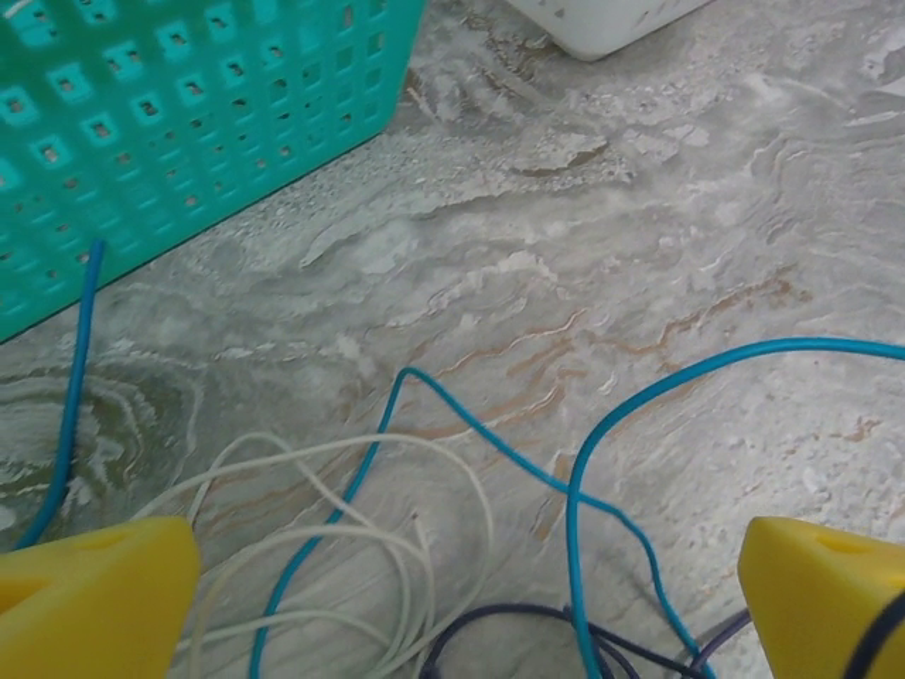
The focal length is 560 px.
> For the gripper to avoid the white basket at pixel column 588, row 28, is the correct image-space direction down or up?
down
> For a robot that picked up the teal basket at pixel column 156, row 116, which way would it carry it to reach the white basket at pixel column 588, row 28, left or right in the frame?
right
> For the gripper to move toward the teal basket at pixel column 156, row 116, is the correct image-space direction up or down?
up
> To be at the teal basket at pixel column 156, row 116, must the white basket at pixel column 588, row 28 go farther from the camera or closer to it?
closer
